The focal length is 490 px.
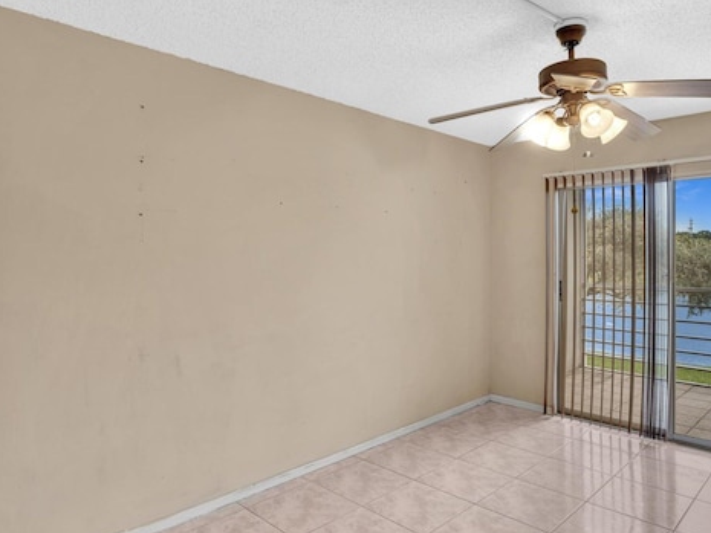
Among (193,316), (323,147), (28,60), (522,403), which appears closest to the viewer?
(28,60)

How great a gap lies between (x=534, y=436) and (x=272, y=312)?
89.8 inches

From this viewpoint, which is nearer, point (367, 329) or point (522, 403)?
point (367, 329)

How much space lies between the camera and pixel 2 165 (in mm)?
2165

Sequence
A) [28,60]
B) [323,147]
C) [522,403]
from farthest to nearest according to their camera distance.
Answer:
[522,403]
[323,147]
[28,60]

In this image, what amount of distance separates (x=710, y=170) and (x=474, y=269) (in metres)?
1.97

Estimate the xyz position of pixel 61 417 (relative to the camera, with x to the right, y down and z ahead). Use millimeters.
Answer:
(-1316, 685, 2322)

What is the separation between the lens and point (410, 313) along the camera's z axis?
390 centimetres

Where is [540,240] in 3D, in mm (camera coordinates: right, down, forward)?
(1660, -232, 4250)

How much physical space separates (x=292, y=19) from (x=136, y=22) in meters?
0.71

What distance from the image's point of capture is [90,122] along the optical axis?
239 centimetres

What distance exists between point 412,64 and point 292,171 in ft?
3.21

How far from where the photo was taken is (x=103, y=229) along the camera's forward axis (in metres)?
2.41

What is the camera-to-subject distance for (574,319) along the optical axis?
4041 millimetres

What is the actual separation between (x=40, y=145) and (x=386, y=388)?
103 inches

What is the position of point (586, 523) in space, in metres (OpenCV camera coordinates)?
(1.23, 1.37, 2.50)

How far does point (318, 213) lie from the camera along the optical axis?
10.7 ft

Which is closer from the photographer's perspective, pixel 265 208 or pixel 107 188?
pixel 107 188

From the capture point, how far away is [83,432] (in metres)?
2.38

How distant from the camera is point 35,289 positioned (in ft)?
7.36

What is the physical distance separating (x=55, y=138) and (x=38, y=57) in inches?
13.8

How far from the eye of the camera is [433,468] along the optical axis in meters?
3.25

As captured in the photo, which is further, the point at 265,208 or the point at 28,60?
the point at 265,208
